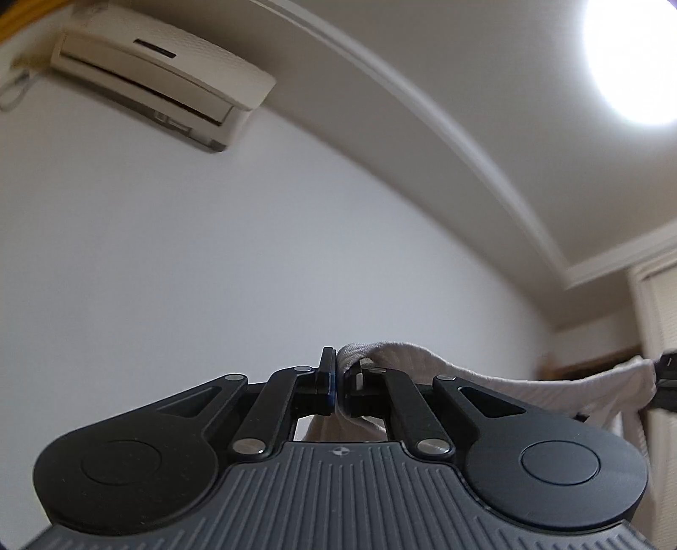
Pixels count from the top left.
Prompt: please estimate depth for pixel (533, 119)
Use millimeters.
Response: Approximately 1016 millimetres.

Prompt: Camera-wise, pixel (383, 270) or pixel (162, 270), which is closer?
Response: Pixel (162, 270).

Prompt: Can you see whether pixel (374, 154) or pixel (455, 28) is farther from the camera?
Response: Pixel (374, 154).

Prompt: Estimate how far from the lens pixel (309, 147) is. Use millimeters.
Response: Approximately 1090 millimetres.

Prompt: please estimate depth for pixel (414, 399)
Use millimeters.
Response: Approximately 84 millimetres.

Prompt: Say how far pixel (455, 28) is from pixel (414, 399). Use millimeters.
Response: Approximately 1198 millimetres.

